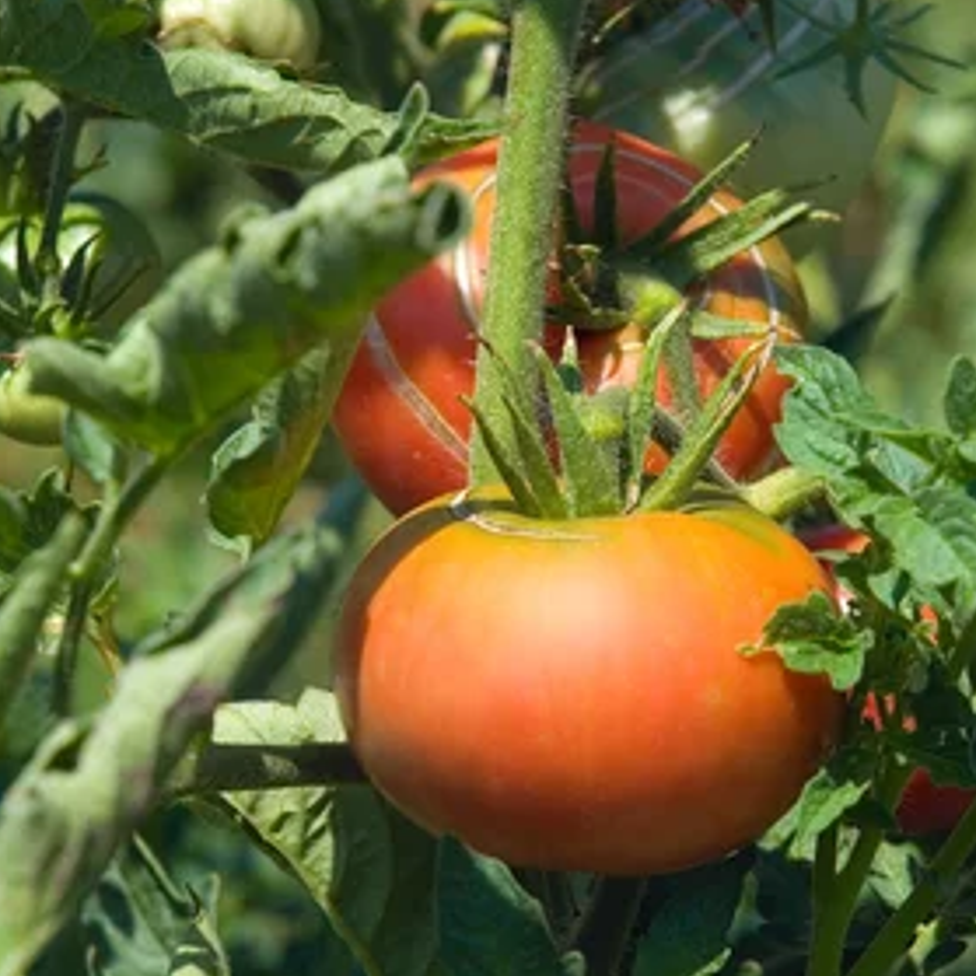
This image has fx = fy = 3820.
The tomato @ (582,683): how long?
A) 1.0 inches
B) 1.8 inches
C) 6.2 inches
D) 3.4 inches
D)
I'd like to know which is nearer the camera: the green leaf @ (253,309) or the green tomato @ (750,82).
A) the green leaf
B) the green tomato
A)
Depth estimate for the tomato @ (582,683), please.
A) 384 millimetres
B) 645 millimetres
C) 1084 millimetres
B)
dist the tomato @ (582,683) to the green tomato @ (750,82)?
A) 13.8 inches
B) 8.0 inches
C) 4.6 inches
B)
